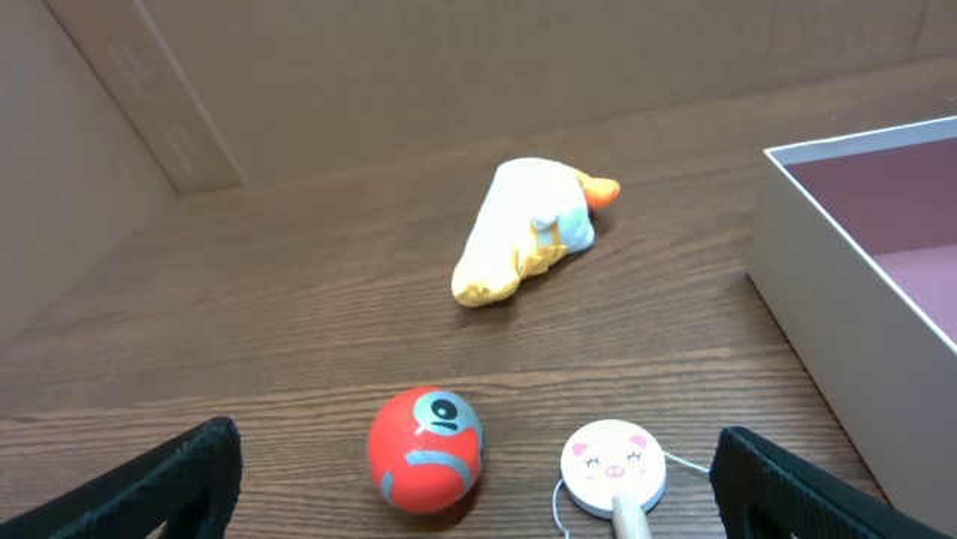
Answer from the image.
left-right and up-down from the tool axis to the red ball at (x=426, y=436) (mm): 24 to the left / 92 down
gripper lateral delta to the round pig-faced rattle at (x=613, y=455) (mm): 67 to the right
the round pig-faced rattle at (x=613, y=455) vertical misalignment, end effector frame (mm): 115 down
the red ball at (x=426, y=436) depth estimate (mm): 221
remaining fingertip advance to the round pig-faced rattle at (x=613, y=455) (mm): 105
